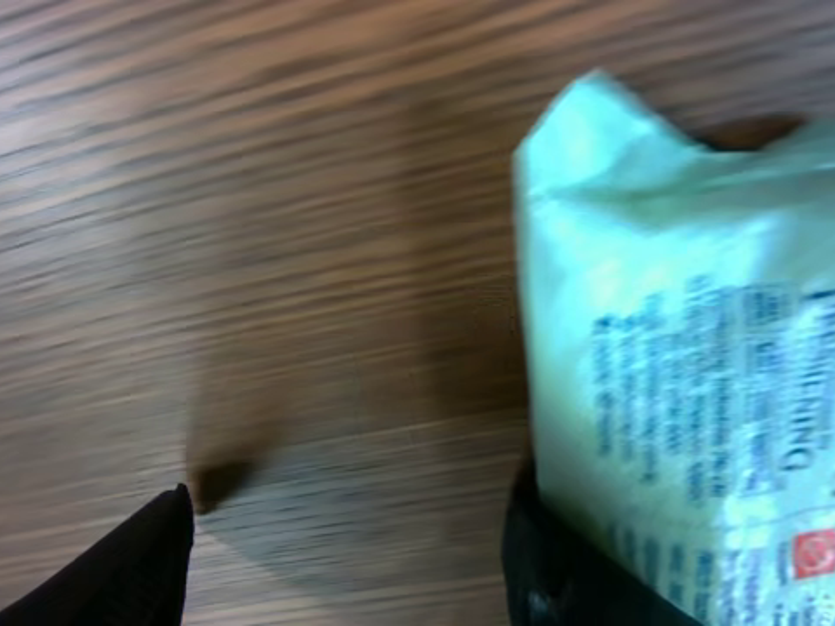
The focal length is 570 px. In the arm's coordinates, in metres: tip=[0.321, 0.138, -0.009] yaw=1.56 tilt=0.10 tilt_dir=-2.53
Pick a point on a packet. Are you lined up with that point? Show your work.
Packet: pixel (714, 261)
Spot straight below the gripper: (347, 509)
Error right in the picture ~ 0.044 m
Error up in the picture ~ 0.048 m
Picture right, in the arm's axes = (cos(yaw), sin(yaw)) = (cos(1.56), sin(1.56)) = (0.011, 1.000)
Picture up, in the arm's axes = (-sin(yaw), cos(yaw)) = (-1.000, 0.011)
Move = error right * picture right + error up * picture up = 0.044 * (0.011, 1.000) + 0.048 * (-1.000, 0.011) = (-0.048, 0.045) m
Target = tip + move = (0.321, 0.138) + (-0.048, 0.045) = (0.273, 0.183) m
Length of the move = sqrt((-0.048)**2 + 0.045**2) = 0.066 m
Lined up (within 0.02 m)? 0.066 >= 0.02, so no
